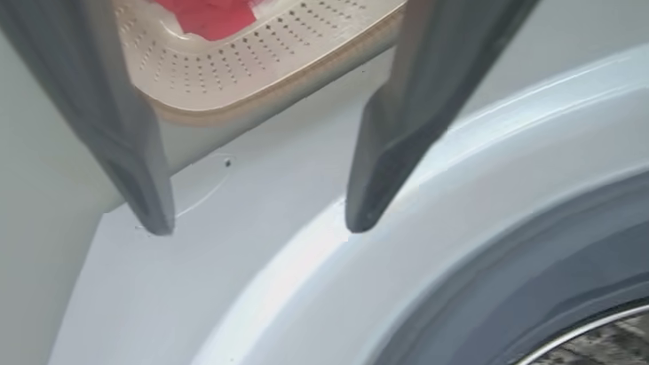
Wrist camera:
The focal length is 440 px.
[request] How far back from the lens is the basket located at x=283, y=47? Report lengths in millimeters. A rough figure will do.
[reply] 376
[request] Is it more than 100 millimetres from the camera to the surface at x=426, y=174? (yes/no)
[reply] yes
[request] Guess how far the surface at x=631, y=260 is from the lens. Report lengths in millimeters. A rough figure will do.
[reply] 226
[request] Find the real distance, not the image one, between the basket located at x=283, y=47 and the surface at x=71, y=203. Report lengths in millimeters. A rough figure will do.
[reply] 290
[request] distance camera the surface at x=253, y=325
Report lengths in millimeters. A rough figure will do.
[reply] 224
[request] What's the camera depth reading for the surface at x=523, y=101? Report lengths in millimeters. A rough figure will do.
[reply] 287
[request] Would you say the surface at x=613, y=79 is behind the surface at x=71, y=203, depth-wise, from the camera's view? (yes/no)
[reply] no
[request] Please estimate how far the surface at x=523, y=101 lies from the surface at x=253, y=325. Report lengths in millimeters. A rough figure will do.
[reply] 206
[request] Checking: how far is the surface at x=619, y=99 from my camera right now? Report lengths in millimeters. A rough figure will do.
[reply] 278
